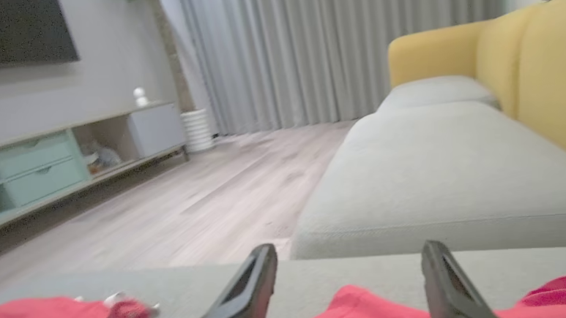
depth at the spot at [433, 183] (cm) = 59.7
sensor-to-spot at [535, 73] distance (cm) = 109.4
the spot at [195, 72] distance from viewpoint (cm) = 406.8
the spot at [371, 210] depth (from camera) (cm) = 58.0
